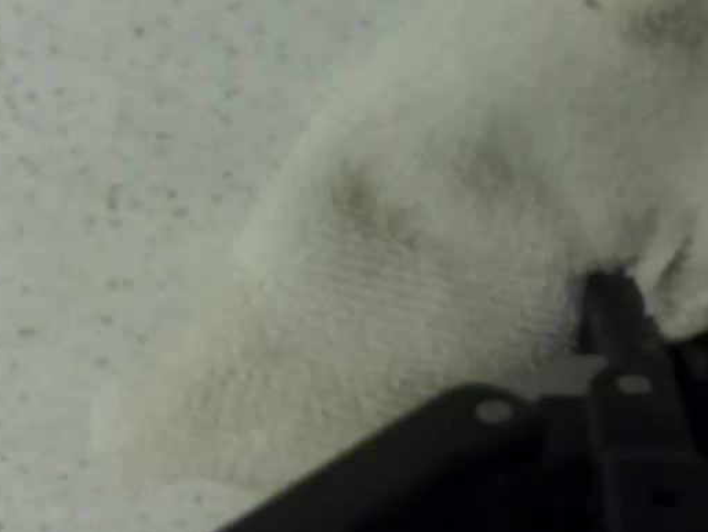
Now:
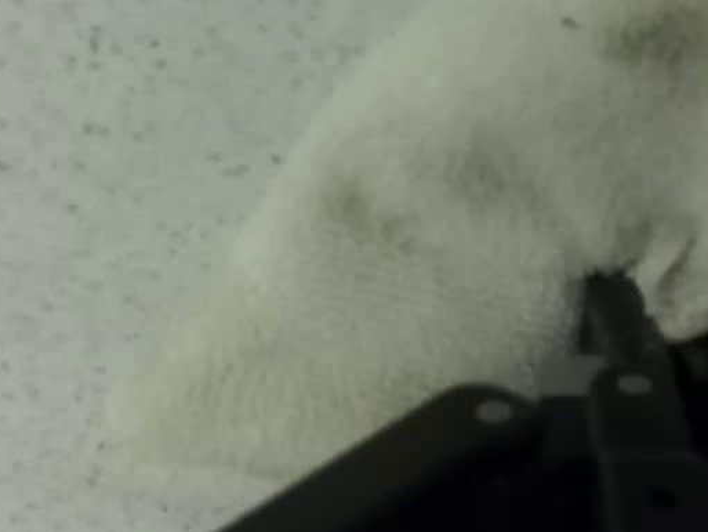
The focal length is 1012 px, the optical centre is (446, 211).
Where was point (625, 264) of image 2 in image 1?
moved
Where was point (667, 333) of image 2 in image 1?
on the gripper
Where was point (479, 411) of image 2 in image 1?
on the gripper
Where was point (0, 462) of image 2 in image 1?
out of view
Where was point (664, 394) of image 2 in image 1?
on the gripper
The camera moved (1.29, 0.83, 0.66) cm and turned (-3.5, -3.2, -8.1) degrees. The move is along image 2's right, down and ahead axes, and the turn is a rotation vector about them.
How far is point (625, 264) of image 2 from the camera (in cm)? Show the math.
In image 1: it moved, so can't triangulate
Depth by eye ≈ 15.7 cm
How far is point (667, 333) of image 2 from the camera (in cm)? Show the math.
In image 1: it moves with the camera, so can't triangulate
Depth by eye ≈ 14.8 cm
